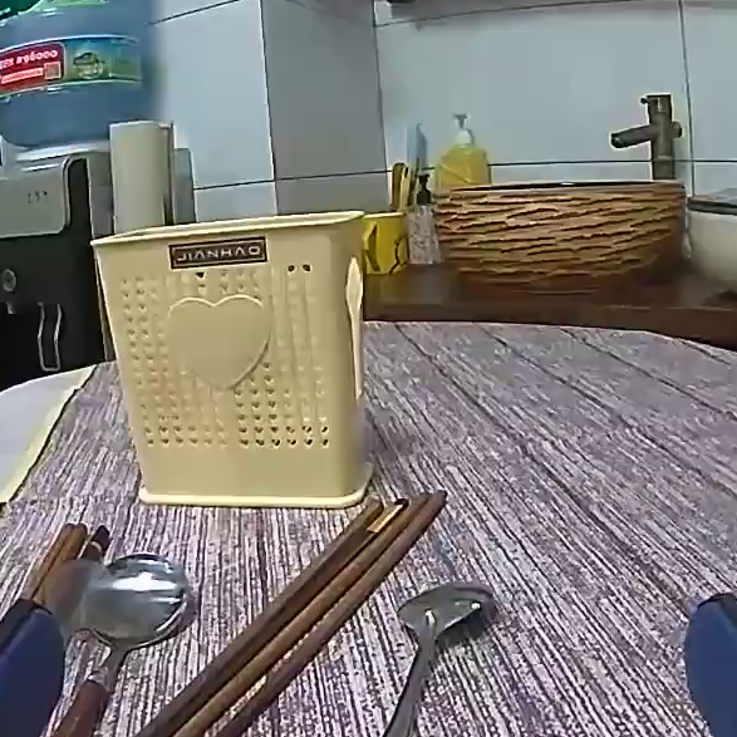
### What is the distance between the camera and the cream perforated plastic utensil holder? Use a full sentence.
Seen from the camera, the cream perforated plastic utensil holder lies at a depth of 39.5 centimetres.

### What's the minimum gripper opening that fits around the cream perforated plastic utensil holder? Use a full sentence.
The cream perforated plastic utensil holder is roughly 13.4 centimetres across.

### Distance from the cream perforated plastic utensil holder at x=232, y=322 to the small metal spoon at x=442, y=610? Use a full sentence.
As the crow flies, the small metal spoon at x=442, y=610 to the cream perforated plastic utensil holder at x=232, y=322 is 18.4 centimetres.

